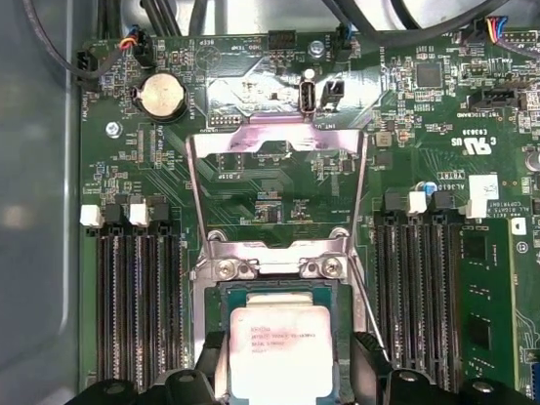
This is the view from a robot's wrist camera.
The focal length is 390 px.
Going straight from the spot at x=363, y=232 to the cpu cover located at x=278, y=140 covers 0.057 metres.
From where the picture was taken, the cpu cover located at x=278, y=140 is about 0.177 metres away.
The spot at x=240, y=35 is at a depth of 0.180 metres.
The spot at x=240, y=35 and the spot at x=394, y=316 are 0.146 metres apart.
